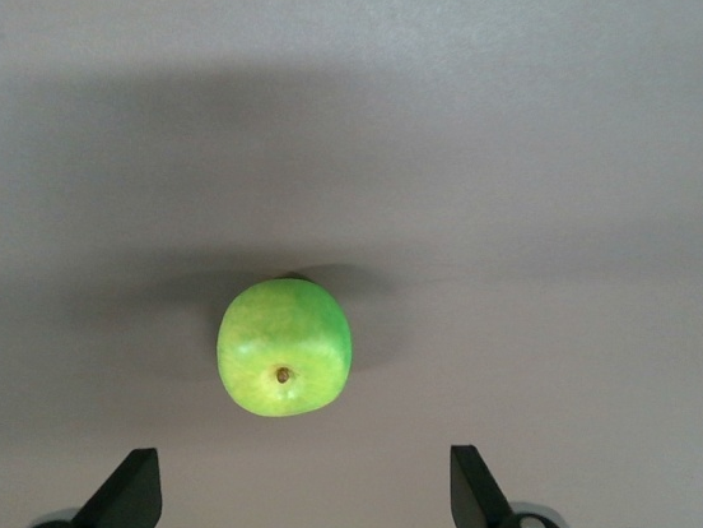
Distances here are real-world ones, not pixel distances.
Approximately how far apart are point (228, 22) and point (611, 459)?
416 millimetres

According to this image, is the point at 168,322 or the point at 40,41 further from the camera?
the point at 168,322

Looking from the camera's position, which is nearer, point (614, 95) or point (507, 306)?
point (614, 95)

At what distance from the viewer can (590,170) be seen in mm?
300

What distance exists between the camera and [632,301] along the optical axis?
337 mm

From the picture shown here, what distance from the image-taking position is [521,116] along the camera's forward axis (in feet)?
0.938

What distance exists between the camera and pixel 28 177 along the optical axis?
0.937ft

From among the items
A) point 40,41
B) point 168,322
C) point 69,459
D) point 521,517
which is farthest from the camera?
point 69,459

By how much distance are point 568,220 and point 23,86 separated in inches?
12.88

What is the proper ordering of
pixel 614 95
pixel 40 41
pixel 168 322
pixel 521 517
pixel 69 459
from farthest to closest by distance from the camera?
1. pixel 69 459
2. pixel 168 322
3. pixel 614 95
4. pixel 40 41
5. pixel 521 517

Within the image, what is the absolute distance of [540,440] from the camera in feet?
1.251

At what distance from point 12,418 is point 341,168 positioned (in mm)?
304

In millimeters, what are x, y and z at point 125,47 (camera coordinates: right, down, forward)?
(-121, -116, 262)

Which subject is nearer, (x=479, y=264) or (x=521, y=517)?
(x=521, y=517)

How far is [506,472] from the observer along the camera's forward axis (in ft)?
1.289

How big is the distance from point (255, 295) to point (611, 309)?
0.787ft

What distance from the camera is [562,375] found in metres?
0.358

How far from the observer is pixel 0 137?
0.905 ft

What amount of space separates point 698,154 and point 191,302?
327 mm

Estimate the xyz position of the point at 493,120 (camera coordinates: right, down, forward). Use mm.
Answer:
(81, -82, 286)

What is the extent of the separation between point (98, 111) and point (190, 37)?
0.220 ft

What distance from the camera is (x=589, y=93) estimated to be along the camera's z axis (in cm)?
28.3

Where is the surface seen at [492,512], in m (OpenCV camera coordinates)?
(0.032, 0.057, 0.113)
